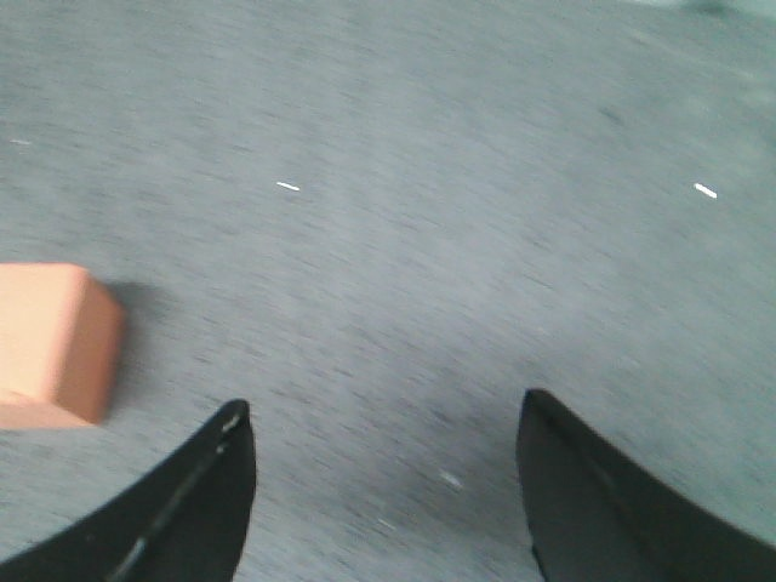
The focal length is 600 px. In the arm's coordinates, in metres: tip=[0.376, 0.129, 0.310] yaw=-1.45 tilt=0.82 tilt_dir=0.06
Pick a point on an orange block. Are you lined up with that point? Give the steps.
Orange block: pixel (61, 320)
Where the gripper would land if lowered vertically: (372, 523)
Gap right in the image: about -0.133 m
Gap up in the image: about 0.075 m
Image right, in the arm's axes = (cos(yaw), sin(yaw)) = (cos(-1.45), sin(-1.45)) = (0.121, -0.993)
Image up, in the arm's axes = (-sin(yaw), cos(yaw)) = (0.993, 0.121)
Move = gap right * image right + gap up * image up = -0.133 * (0.121, -0.993) + 0.075 * (0.993, 0.121) = (0.058, 0.141) m
Goal = tip + move = (0.376, 0.129) + (0.058, 0.141) = (0.434, 0.270) m
Length of the move = sqrt(0.058^2 + 0.141^2) = 0.152 m
Lined up (within 0.02 m)? 0.152 >= 0.02, so no
